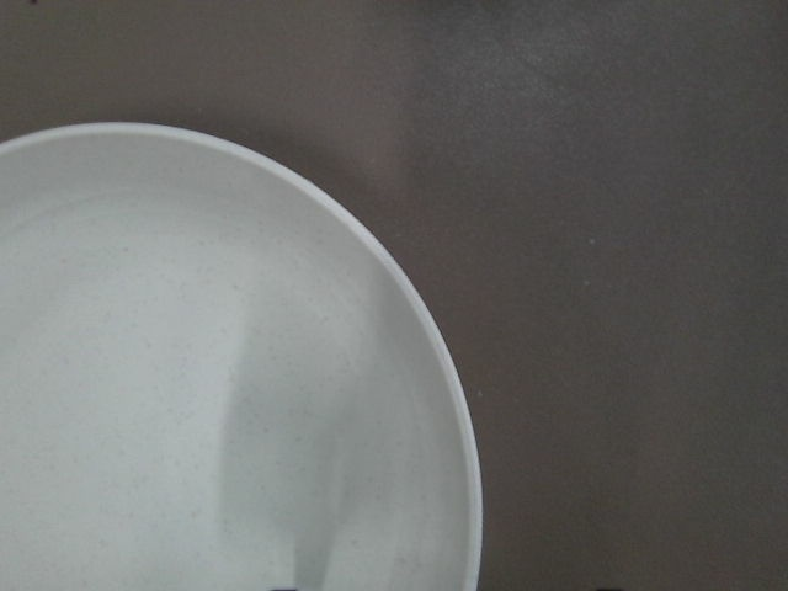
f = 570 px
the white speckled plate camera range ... 16.9 cm
